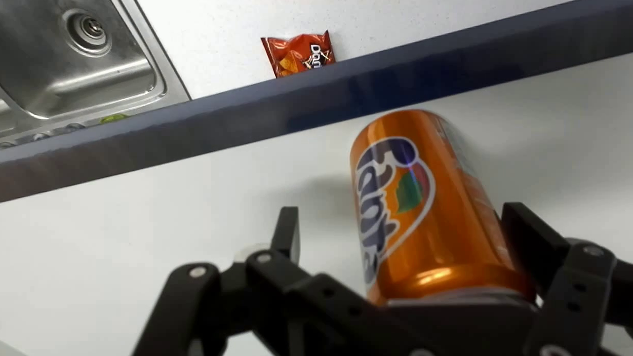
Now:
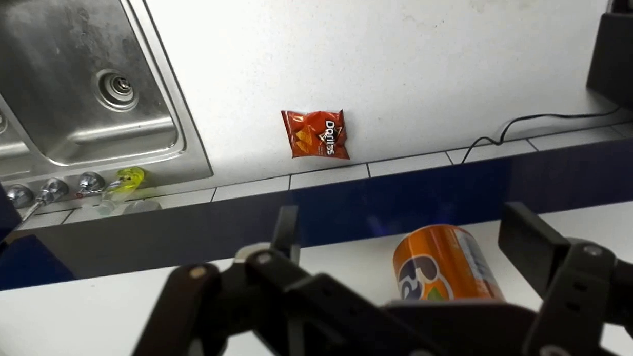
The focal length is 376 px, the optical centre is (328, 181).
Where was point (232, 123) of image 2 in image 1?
[211, 57]
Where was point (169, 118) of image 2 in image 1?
[145, 59]
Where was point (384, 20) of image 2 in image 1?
out of view
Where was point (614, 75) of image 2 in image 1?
out of view
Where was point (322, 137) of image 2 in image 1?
[309, 63]
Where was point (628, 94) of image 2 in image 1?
out of view
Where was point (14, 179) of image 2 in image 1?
[1, 137]
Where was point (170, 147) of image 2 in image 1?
[149, 90]
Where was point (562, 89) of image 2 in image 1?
out of view
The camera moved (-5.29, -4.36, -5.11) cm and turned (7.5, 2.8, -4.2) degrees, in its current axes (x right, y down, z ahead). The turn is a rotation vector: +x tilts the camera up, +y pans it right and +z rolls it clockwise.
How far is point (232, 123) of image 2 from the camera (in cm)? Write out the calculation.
Same point in image 1: (211, 57)
Lens distortion: small
Without the rotation = (211, 57) rotated by (-7.5, -2.8, 4.2) degrees = (203, 99)
Shift in x = 203 - 232 = -29 px
Pixels from centre = 203 - 328 = -125 px
Depth = (focal length * move right - pixels from centre * move ahead) / shift = (376 * (-5.29) - (-125) * (-5.11)) / (-29) = (-1989.04 - 638.75) / (-29) = -2627.79 / (-29) = 90.6 cm
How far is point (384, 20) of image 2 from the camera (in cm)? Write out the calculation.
Same point in image 1: out of view, so can't triangulate
Estimated depth: about 77.1 cm
